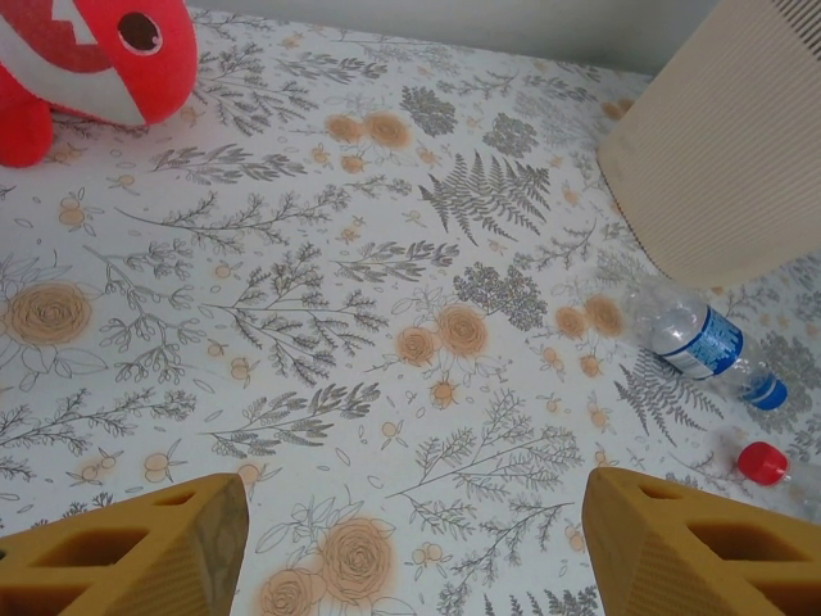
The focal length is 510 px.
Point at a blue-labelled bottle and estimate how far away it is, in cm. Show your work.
Position in the image: (674, 324)
Endpoints: (629, 291), (784, 398)
Size in the image = sqrt((784 - 629)^2 + (398 - 291)^2) = 188 px
True size: about 15.7 cm
Depth = focal length * true size / size in the image = 510 * 15.7 / 188 = 42.6 cm
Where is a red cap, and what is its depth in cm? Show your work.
Position in the image: (762, 462)
Endpoints: (754, 480), (771, 445)
Size in the image = sqrt((771 - 754)^2 + (480 - 445)^2) = 39 px
True size: about 3.1 cm
Depth = focal length * true size / size in the image = 510 * 3.1 / 39 = 40.5 cm
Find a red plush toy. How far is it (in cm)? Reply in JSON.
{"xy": [109, 60], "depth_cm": 28.8}
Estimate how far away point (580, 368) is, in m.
0.408
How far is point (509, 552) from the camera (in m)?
0.319
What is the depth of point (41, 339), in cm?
27.3
